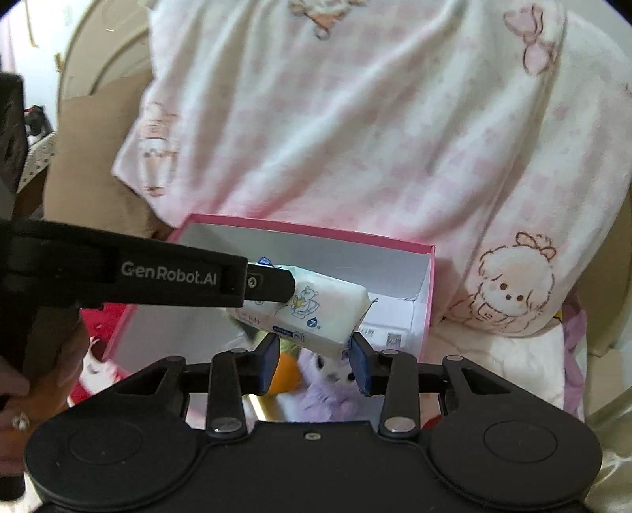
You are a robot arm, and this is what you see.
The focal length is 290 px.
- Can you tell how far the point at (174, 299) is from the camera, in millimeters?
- 80 mm
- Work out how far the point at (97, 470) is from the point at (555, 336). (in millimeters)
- 417 mm
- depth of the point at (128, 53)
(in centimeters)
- 39.6 cm
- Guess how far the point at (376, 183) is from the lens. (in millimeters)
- 275 mm
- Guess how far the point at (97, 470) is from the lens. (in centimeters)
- 3.4 cm
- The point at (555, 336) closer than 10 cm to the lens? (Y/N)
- N
